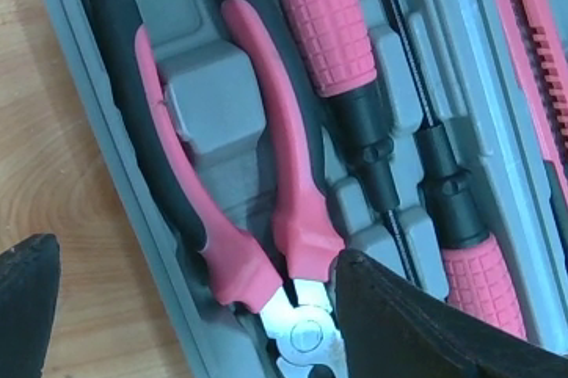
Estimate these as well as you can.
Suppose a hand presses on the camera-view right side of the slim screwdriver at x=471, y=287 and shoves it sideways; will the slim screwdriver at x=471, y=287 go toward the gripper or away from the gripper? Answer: toward the gripper
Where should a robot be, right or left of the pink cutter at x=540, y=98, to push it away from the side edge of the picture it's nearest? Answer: right
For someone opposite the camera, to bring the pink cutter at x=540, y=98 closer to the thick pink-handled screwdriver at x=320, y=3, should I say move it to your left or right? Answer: right
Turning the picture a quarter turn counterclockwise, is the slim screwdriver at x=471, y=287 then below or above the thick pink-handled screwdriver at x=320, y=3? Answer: above
